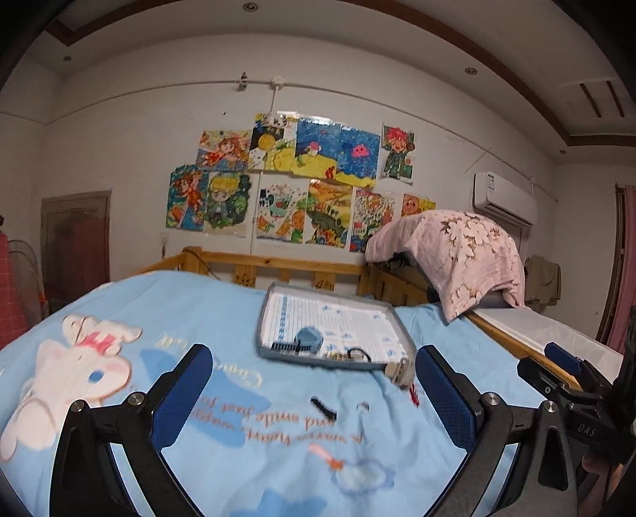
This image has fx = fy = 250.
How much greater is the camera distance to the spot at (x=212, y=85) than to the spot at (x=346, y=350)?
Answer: 0.522 metres behind.
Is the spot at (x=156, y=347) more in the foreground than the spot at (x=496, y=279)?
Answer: yes
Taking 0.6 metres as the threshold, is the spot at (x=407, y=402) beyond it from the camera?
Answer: no
